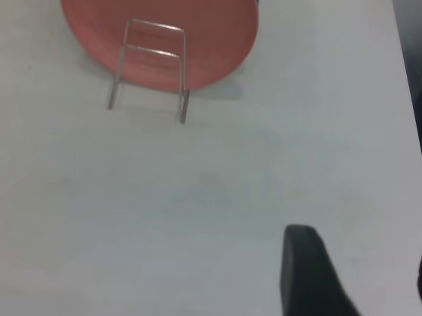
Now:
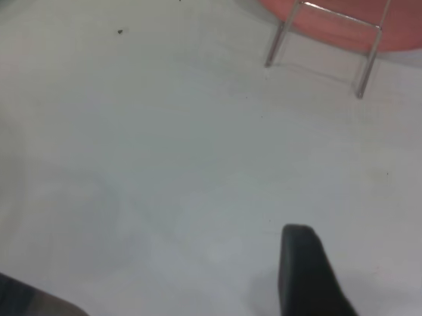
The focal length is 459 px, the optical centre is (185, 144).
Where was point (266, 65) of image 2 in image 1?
[108, 107]
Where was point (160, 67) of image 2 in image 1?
[17, 119]
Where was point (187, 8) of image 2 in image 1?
[35, 72]
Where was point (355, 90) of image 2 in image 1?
[179, 118]
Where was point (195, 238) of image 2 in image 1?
[65, 252]
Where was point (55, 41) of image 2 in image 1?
out of view
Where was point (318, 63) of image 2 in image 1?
[149, 102]
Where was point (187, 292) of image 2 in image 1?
[63, 300]
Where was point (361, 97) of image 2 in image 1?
[183, 122]
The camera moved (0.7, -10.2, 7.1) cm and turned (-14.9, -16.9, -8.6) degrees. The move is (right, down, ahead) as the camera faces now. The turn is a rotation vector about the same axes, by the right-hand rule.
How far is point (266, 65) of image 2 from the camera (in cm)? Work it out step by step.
In image 1: (108, 107)
Lens distortion: small
With the camera's turn undone = (108, 107) rotated by (14.9, 16.9, 8.6) degrees = (260, -20)
Shift in y = -20 - 65 = -85 px
Pixels from centre = -20 - 144 = -164 px
Depth = (focal length · move down - pixels from centre · move ahead) / shift = (459 · (-10.2) - (-164) · 7.1) / (-85) = (-4681.8 - (-1164.4)) / (-85) = -3517.4 / (-85) = 41.4 cm
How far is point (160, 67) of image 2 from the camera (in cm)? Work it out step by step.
In image 1: (17, 119)
Lens distortion: small
With the camera's turn undone = (17, 119) rotated by (14.9, 16.9, 8.6) degrees = (169, -16)
Shift in y = -16 - 67 = -83 px
Pixels from centre = -16 - 144 = -160 px
Depth = (focal length · move down - pixels from centre · move ahead) / shift = (459 · (-10.2) - (-160) · 7.1) / (-83) = (-4681.8 - (-1136)) / (-83) = -3545.8 / (-83) = 42.7 cm
